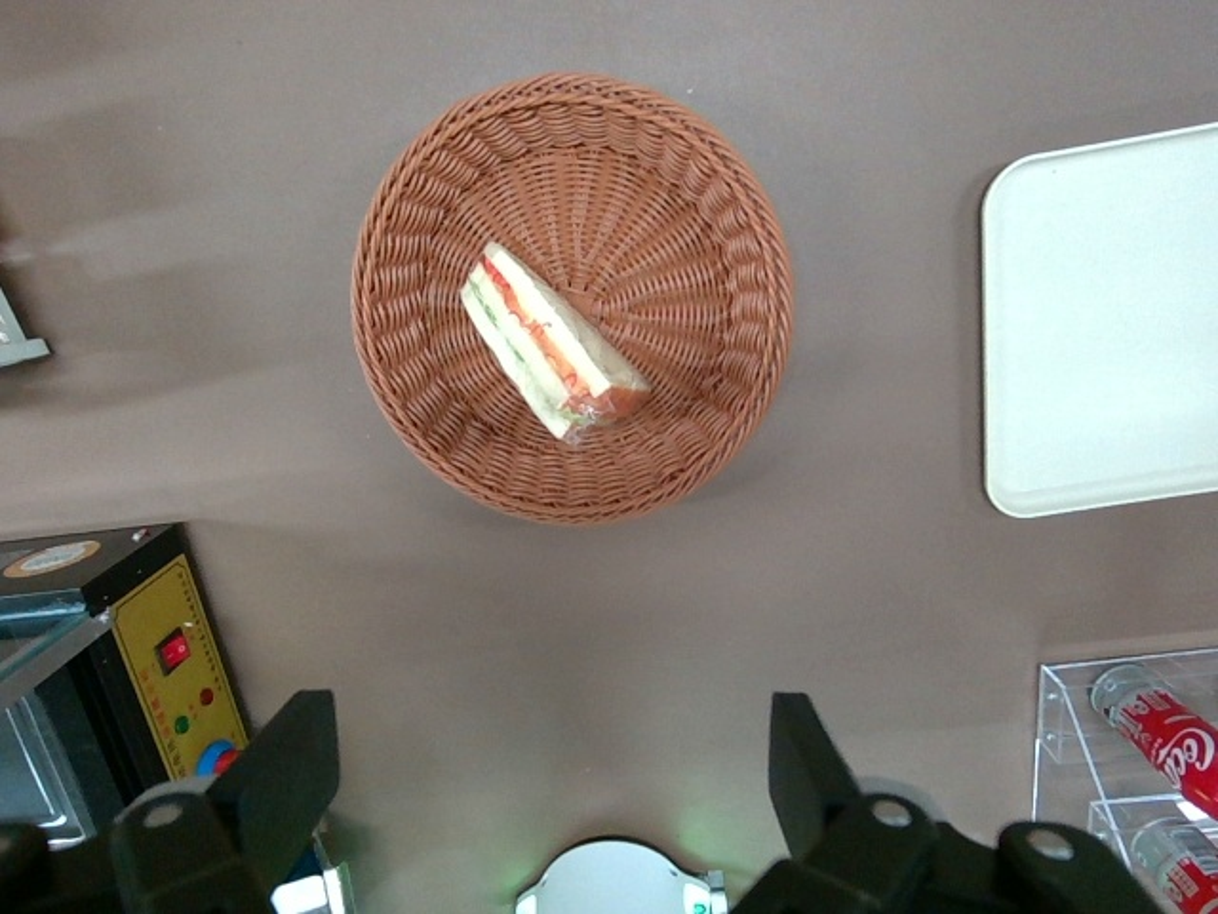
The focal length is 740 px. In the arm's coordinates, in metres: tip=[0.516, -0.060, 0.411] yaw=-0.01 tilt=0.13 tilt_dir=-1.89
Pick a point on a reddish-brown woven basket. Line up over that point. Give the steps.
Reddish-brown woven basket: at (602, 181)
Going straight down, the gripper lands at: (609, 417)
Error right in the picture ≈ -0.006 m
Error up in the picture ≈ 0.140 m
Picture right, in the arm's axes = (cos(yaw), sin(yaw)) = (cos(-0.01), sin(-0.01)) = (1.000, -0.010)
Picture up, in the arm's axes = (-sin(yaw), cos(yaw)) = (0.010, 1.000)
Move = error right × picture right + error up × picture up = -0.006 × (1.000, -0.010) + 0.140 × (0.010, 1.000) = (-0.005, 0.140) m
Target = tip + move = (0.516, -0.060) + (-0.005, 0.140) = (0.511, 0.080) m
Length of the move = √((-0.005)² + 0.140²) = 0.140 m
Lined up before the move (within 0.02 m)? 0.140 ≥ 0.02, so no
